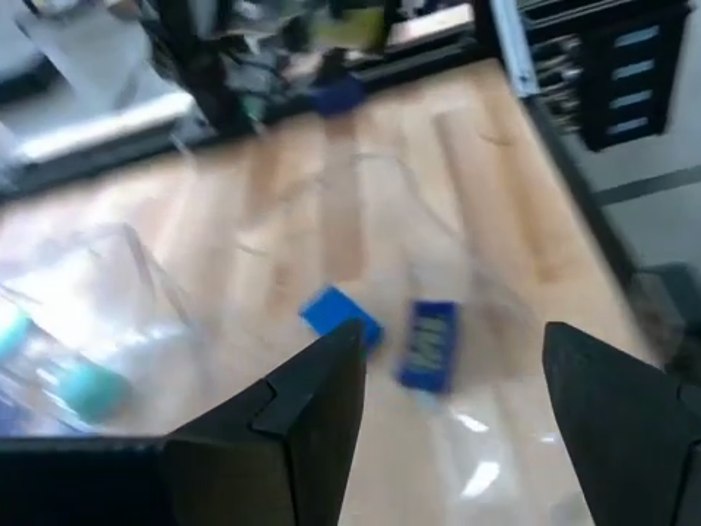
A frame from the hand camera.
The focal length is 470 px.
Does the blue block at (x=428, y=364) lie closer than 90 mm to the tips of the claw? No
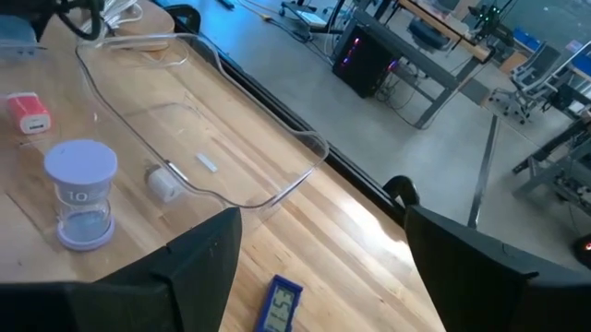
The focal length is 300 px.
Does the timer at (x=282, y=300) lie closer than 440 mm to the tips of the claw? Yes
